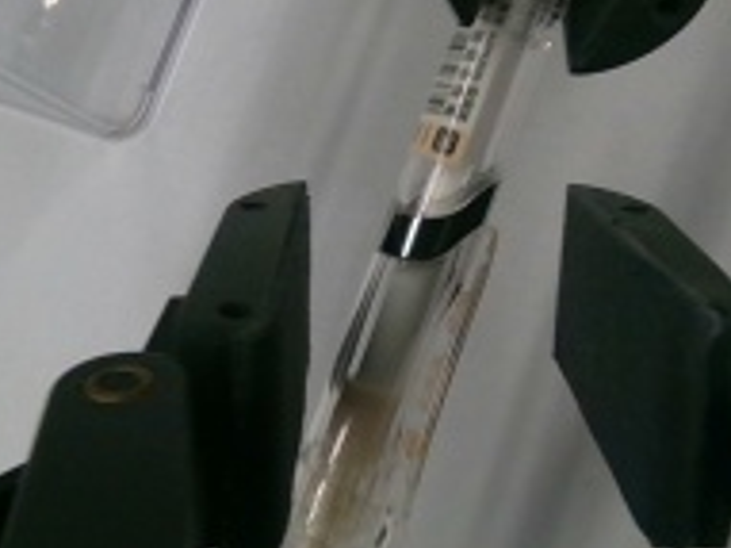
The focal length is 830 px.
The point at column 442, row 32 lies at roughly 17.2 cm from the camera.
The distance of the point at column 442, row 32 from the pen at column 415, row 262 is about 8.9 cm.
The point at column 227, row 151 is at a depth of 18.1 cm.
